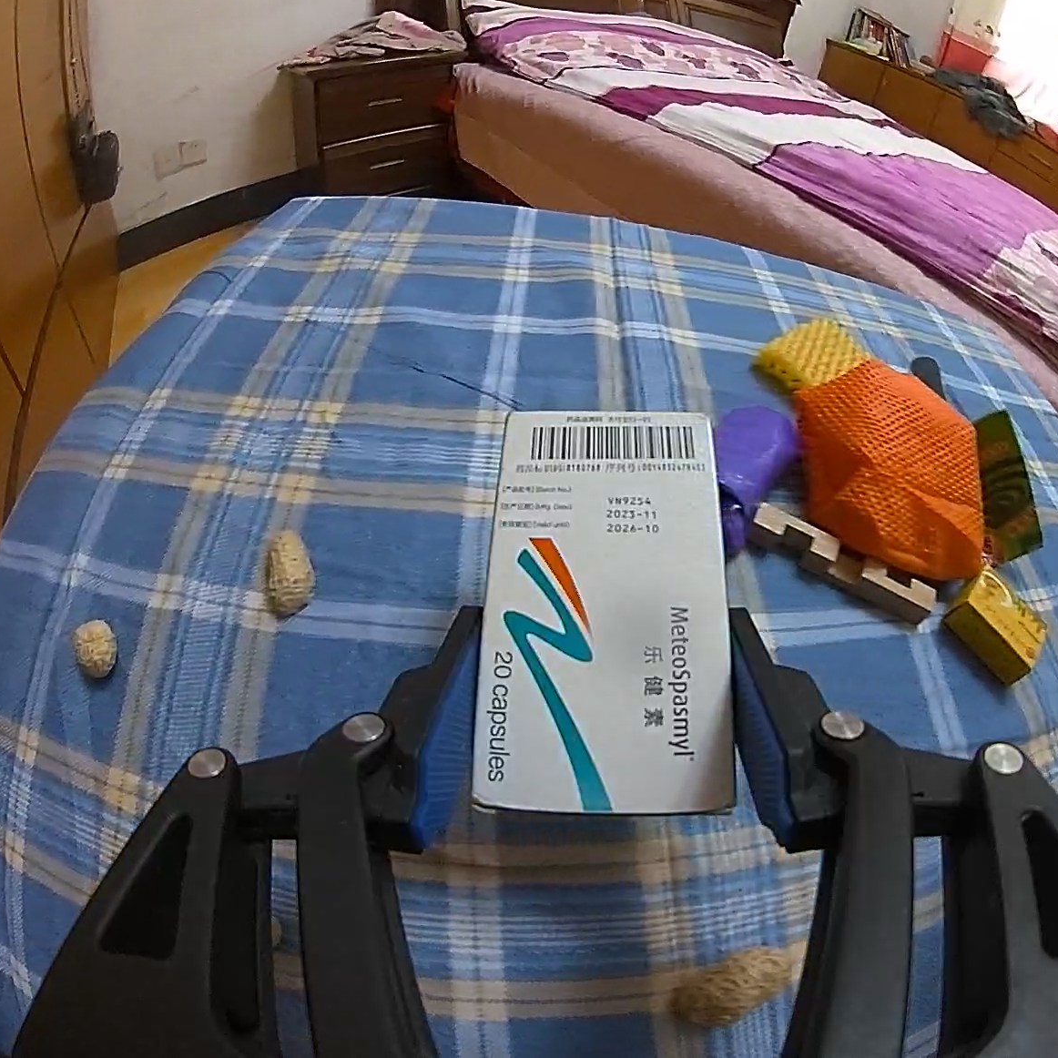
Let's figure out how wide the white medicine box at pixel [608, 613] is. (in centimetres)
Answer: 4.8 cm
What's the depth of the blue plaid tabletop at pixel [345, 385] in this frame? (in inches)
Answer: 8.2 in
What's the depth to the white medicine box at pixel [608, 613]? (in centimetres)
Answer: 10.7 cm
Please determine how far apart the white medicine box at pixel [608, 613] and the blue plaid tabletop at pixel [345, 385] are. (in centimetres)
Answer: 16.1 cm
